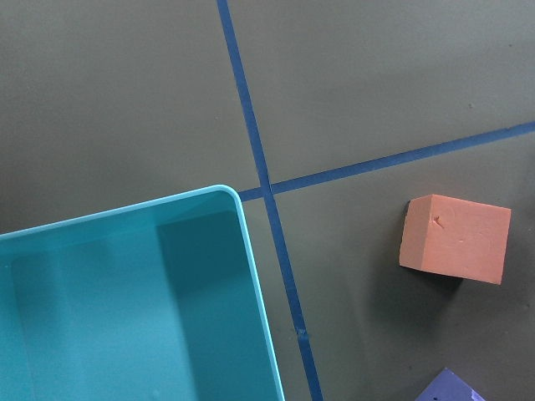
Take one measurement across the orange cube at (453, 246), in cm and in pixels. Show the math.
Actual size ~ 6.0 cm
Edges: (448, 275), (462, 199)
Size in the image = sqrt((462 - 448)**2 + (275 - 199)**2) = 77 px
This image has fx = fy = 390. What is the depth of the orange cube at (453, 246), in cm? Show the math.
Depth = focal length * actual size / size in the image = 390 * 6.0 / 77 = 30.4 cm
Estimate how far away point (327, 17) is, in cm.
37.5
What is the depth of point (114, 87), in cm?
37.2
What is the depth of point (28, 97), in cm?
37.3
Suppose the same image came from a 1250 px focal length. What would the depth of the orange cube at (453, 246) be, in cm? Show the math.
Depth = focal length * actual size / size in the image = 1250 * 6.0 / 77 = 97.4 cm
